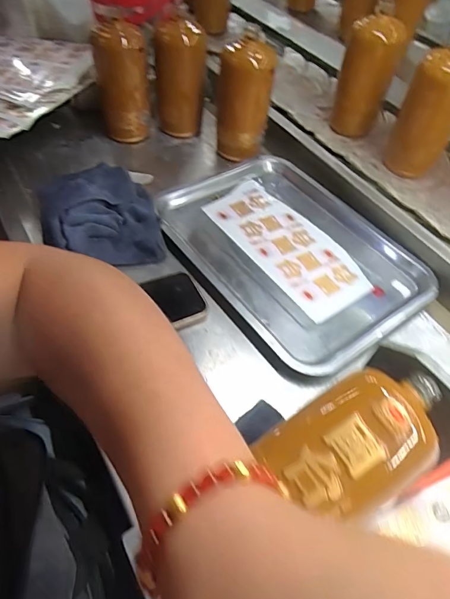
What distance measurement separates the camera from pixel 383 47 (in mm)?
641

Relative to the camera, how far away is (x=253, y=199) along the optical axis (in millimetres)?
637

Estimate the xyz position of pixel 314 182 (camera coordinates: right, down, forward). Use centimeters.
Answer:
(14.4, -18.8, 65.9)

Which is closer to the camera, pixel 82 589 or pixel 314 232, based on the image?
pixel 82 589

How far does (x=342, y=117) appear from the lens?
2.519 ft

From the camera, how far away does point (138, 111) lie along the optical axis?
669 mm

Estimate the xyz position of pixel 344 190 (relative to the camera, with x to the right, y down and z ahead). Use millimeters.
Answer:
(182, -167, 629)

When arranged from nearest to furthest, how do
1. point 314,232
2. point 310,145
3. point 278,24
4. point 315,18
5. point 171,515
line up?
point 171,515 < point 314,232 < point 310,145 < point 278,24 < point 315,18

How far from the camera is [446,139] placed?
62.8 centimetres

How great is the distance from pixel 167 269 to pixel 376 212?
1.041 feet

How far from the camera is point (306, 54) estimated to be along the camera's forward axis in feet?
2.994

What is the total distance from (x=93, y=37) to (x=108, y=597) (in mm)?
710

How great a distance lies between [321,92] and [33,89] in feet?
1.758

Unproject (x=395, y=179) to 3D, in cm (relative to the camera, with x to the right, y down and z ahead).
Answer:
(26.6, -18.6, 63.8)

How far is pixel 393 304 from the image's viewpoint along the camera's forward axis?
52.5 cm

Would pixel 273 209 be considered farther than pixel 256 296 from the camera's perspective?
Yes

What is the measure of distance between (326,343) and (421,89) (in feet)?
1.322

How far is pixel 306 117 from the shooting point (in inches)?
29.87

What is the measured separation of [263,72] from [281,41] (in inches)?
14.83

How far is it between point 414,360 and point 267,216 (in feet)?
1.151

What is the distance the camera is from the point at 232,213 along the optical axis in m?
0.612

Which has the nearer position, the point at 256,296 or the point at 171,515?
the point at 171,515

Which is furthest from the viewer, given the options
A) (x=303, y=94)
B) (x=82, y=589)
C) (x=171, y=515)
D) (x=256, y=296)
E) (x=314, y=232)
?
(x=303, y=94)
